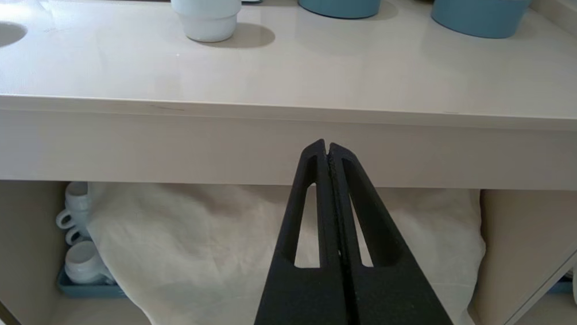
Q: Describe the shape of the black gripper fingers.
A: They are long and triangular, tapering to narrow tips, with elongated openings cut through them.
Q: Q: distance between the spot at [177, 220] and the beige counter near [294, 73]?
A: They're about 367 millimeters apart.
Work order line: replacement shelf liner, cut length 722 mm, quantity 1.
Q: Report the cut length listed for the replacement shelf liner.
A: The cut length listed for the replacement shelf liner is 722 mm.
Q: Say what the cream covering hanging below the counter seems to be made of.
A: Woven fabric
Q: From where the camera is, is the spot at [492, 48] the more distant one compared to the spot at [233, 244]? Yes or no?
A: no
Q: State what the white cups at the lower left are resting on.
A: The white cups are stacked on a blue tray.
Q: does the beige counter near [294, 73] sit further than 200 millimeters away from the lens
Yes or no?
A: yes
